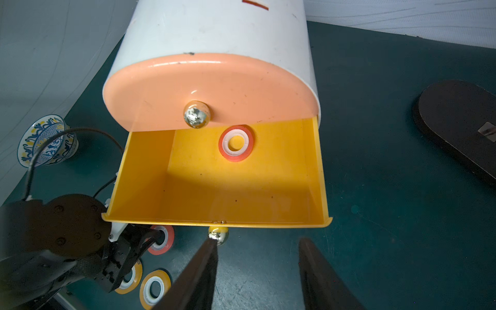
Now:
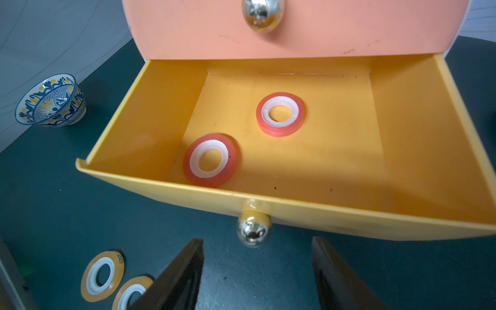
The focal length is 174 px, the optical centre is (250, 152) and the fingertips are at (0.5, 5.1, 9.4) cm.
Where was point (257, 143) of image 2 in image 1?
[222, 168]
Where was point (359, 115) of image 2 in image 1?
[289, 139]
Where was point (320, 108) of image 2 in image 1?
[265, 134]
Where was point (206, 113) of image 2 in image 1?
[181, 147]
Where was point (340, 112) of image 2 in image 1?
[276, 138]
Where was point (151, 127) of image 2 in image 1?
[141, 176]
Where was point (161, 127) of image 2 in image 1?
[149, 172]
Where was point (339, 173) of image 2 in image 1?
[276, 185]
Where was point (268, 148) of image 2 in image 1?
[230, 171]
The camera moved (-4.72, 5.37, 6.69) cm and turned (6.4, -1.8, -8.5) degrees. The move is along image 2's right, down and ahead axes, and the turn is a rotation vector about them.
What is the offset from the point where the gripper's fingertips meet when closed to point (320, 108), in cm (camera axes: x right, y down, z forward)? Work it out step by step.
In image 1: (265, 134)
Lens distortion: small
With the camera's turn undone = (265, 134) rotated by (-6.4, 1.8, 8.5) degrees = (271, 156)
Parallax in x = 271 - 320 = -49 px
Pixels from centre = 271 - 250 = 21 px
Depth = (focal length · move right - pixels from centre · move ahead) / parallax = (174 · (-4.72) - 21 · 6.69) / (-49) = (-821.28 - 140.49) / (-49) = -961.77 / (-49) = 19.6 cm
Right of the camera ≈ 7.8 cm
Down from the camera ≈ -4.7 cm
Offset = (right, down, depth) - fingertips = (7.8, -4.7, 19.6) - (0.5, 5.1, 9.4) = (7.3, -9.8, 10.2) cm
If I closed now, would that point be between the fingertips? no
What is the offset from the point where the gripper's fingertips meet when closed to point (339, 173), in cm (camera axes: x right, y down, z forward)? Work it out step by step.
In image 1: (276, 185)
Lens distortion: small
With the camera's turn undone = (276, 185) rotated by (-6.4, 1.8, 8.5) degrees = (276, 210)
Parallax in x = 276 - 339 = -63 px
Pixels from centre = 276 - 250 = 26 px
Depth = (focal length · move right - pixels from centre · move ahead) / parallax = (174 · (-4.72) - 26 · 6.69) / (-63) = (-821.28 - 173.94) / (-63) = -995.22 / (-63) = 15.8 cm
Right of the camera = (x - centre x) · depth / focal length = (339 - 250) · 15.8 / 174 = 8.1 cm
Down from the camera = (y - centre y) · depth / focal length = (173 - 152) · 15.8 / 174 = 1.9 cm
Offset = (right, down, depth) - fingertips = (8.1, 1.9, 15.8) - (0.5, 5.1, 9.4) = (7.6, -3.2, 6.4) cm
If I closed now, would that point be between the fingertips? no
